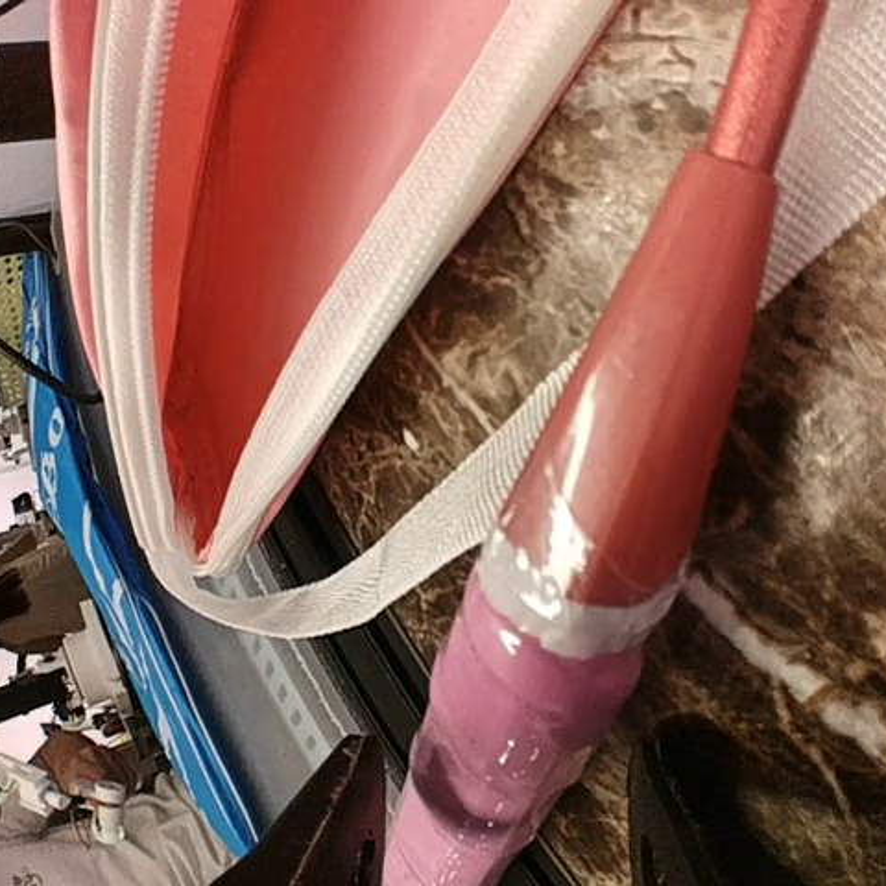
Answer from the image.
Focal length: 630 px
Query: How far ahead of your fingertips is the bag at pixel [277, 165], counting only the way the gripper faces (mm)?
Result: 63
Query: Left or right: which way must the jaws travel to line up with the bag at pixel [277, 165]?
Result: left
Query: my fingertips and the tube at pixel [536, 672]: how far apart (mm)?
Result: 35
